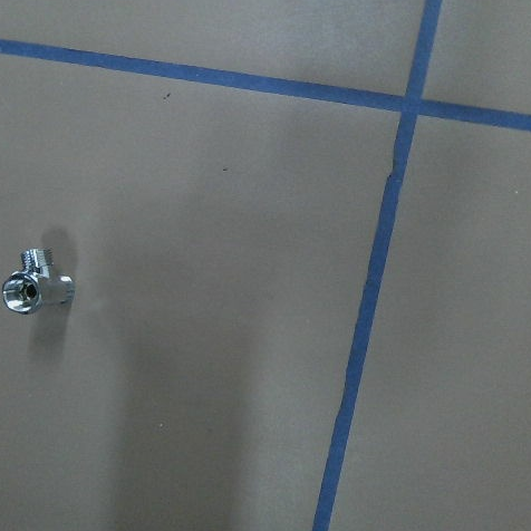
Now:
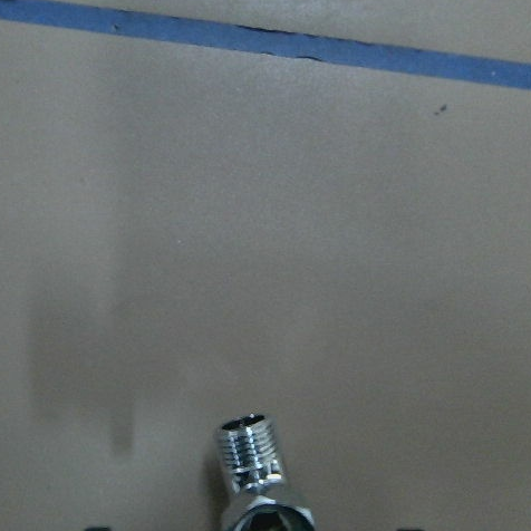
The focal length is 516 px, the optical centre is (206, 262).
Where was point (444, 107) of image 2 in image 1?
[169, 94]
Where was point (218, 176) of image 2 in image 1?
[49, 131]
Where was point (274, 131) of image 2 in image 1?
[79, 106]
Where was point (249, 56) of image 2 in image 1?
[68, 65]
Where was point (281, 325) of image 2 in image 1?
[78, 211]
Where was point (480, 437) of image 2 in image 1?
[176, 274]
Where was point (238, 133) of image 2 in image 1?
[60, 107]
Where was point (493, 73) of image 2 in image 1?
[197, 74]
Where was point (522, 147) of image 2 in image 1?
[209, 117]
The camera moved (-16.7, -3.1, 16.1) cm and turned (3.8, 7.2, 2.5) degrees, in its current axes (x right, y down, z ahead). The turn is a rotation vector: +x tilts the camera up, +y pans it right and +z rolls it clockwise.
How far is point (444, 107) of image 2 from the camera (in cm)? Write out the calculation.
In image 1: (169, 94)
Lens distortion: small
Without the rotation = (169, 94) rotated by (-3.8, -7.2, -2.5) degrees = (98, 132)
Shift in x = 98 − 444 = -346 px
Pixels from centre = 98 − 206 = -108 px
Depth = (focal length × move right − pixels from centre × move ahead) / shift = (516 × (-16.7) − (-108) × 16.1) / (-346) = (-8617.2 − (-1738.8)) / (-346) = -6878.4 / (-346) = 19.9 cm
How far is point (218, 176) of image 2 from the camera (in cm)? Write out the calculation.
In image 1: (49, 131)
Lens distortion: small
Without the rotation = (49, 131) rotated by (-3.8, -7.2, -2.5) degrees = (-27, 170)
Shift in x = -27 − 218 = -245 px
Pixels from centre = -27 − 206 = -233 px
Depth = (focal length × move right − pixels from centre × move ahead) / shift = (516 × (-16.7) − (-233) × 16.1) / (-245) = (-8617.2 − (-3751.3)) / (-245) = -4865.9 / (-245) = 19.9 cm
